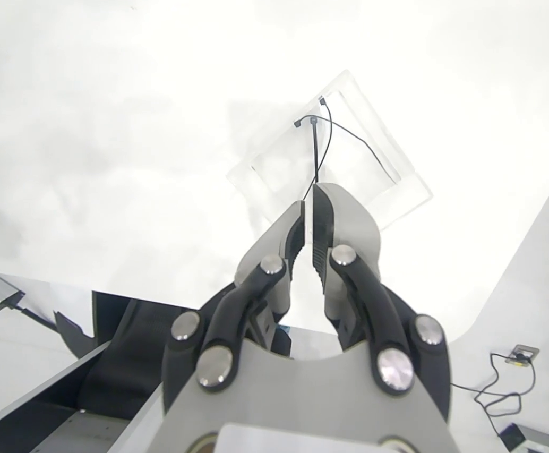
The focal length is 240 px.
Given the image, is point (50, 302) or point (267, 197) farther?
point (50, 302)

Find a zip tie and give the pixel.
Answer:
(315,152)

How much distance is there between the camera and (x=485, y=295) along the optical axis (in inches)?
8.28

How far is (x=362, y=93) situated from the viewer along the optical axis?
15.2 centimetres

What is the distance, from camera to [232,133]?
178 mm

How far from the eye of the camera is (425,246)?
0.196 m

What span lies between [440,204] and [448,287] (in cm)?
8.8

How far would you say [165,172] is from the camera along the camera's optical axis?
7.82 inches

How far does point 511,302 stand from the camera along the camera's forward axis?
946 millimetres

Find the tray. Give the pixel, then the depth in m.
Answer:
(404, 193), 0.178 m

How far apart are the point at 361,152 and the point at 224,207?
0.121m

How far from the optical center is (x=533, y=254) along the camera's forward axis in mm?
840

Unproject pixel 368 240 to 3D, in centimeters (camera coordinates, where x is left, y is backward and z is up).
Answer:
(-3.4, -8.1, -0.5)

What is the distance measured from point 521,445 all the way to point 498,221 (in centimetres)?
196.8

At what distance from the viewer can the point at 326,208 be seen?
0.093 meters

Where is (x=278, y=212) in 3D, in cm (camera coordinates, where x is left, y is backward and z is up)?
(-0.5, -20.1, 1.3)

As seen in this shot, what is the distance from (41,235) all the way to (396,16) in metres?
0.330

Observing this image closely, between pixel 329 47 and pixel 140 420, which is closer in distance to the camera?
pixel 329 47

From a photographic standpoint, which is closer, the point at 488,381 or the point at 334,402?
the point at 334,402
